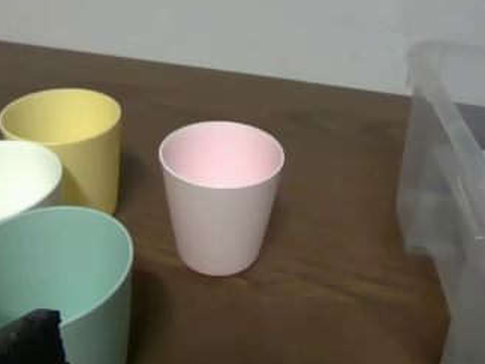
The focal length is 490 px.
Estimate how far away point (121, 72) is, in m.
0.593
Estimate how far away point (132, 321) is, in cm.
29.3
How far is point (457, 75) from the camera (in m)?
0.368
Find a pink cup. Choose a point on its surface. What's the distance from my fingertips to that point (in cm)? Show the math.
Where the fingertips would meet: at (281, 332), depth ≈ 9.5 cm
Pink cup: at (220, 195), depth ≈ 27.8 cm
Forward = object depth - fingertip depth = 27.8 - 9.5 = 18.3 cm
Right of the fingertips ≈ -3.7 cm
Down from the fingertips ≈ -1.4 cm
Straight-line distance = sqrt(forward^2 + right^2 + down^2) = sqrt(18.3^2 + (-3.7)^2 + (-1.4)^2) = 18.7 cm
